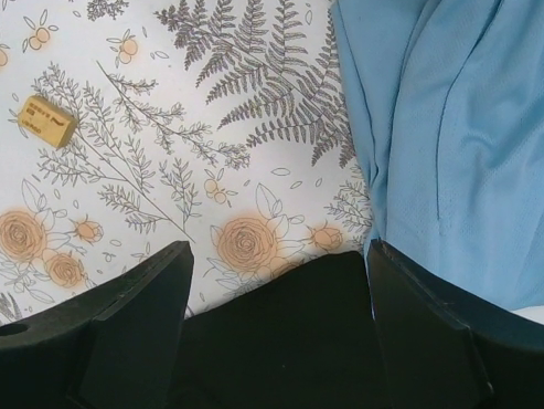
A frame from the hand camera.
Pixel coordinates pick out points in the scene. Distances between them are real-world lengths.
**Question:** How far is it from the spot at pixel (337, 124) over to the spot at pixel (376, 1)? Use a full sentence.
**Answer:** The spot at pixel (337, 124) and the spot at pixel (376, 1) are 7.6 centimeters apart.

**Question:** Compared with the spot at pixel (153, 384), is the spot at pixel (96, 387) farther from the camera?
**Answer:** no

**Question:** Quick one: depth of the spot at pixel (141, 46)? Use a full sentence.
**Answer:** From where the picture was taken, the spot at pixel (141, 46) is about 28.2 centimeters away.

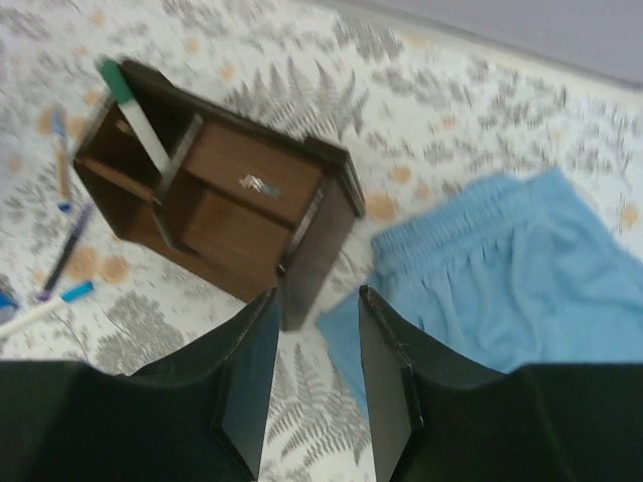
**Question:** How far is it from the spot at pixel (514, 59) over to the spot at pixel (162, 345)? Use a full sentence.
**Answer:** The spot at pixel (514, 59) and the spot at pixel (162, 345) are 45.1 centimeters apart.

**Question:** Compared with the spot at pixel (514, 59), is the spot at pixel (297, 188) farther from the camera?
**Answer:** no

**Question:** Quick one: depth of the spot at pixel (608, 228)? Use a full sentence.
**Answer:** From where the picture was taken, the spot at pixel (608, 228) is about 33.9 centimeters away.

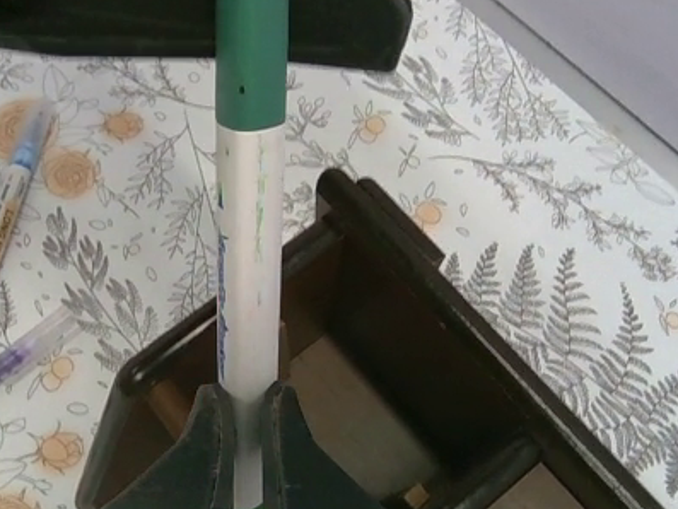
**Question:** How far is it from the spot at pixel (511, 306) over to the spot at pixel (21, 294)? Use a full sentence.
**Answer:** The spot at pixel (511, 306) and the spot at pixel (21, 294) are 23.6 centimeters apart.

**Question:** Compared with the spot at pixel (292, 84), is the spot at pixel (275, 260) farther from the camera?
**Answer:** no

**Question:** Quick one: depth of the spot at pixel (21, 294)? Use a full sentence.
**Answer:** From where the picture was taken, the spot at pixel (21, 294) is about 31.0 centimeters away.

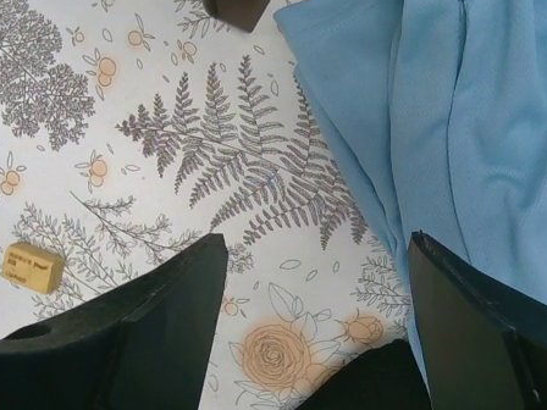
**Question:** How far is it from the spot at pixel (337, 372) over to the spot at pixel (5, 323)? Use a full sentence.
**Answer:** The spot at pixel (337, 372) and the spot at pixel (5, 323) are 22.1 centimeters apart.

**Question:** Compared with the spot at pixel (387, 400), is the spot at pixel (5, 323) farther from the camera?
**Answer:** yes

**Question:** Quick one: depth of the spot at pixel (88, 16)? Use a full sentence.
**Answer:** From where the picture was taken, the spot at pixel (88, 16) is about 28.3 centimeters away.

